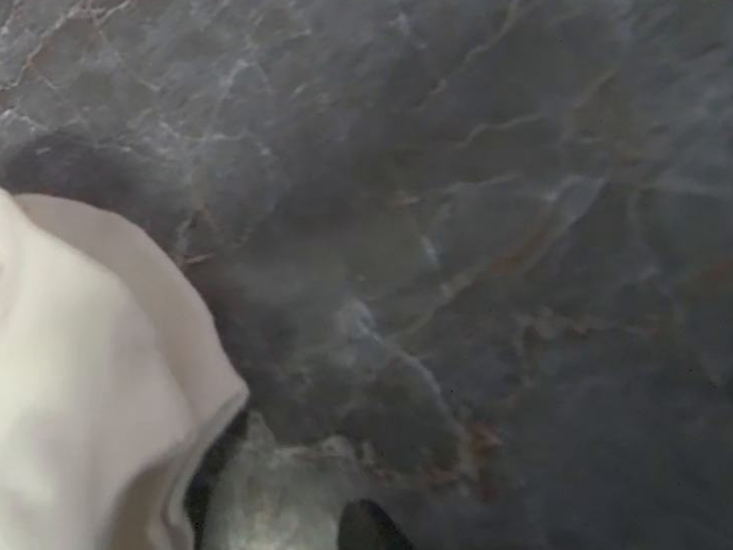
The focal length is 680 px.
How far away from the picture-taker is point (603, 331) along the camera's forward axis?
10.2 centimetres

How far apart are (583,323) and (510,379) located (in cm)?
1.2

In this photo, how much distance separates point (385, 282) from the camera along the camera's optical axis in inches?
4.29

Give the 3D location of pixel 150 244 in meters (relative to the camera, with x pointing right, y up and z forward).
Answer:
(-0.038, 0.005, 0.120)

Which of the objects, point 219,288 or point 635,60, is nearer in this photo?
point 635,60

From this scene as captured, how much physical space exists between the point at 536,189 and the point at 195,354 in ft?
0.18

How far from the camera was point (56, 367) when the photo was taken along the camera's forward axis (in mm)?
110

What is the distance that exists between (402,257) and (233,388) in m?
0.03

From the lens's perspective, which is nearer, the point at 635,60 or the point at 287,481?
the point at 635,60

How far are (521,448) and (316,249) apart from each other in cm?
3.6

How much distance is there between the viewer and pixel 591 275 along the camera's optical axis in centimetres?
10.1

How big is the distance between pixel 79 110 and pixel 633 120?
3.55 inches

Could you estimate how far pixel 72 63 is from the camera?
4.81 inches

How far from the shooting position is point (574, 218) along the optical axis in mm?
101

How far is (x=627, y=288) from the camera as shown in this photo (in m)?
0.10

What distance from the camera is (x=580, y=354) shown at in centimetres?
10.3

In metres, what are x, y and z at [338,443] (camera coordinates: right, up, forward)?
(-0.006, -0.024, 0.114)

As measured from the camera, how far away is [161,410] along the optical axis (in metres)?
0.11

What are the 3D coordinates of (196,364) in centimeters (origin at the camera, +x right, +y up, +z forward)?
(-2.7, -1.4, 11.2)

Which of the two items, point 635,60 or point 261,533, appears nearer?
point 635,60

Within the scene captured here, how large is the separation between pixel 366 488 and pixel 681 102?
0.06 meters
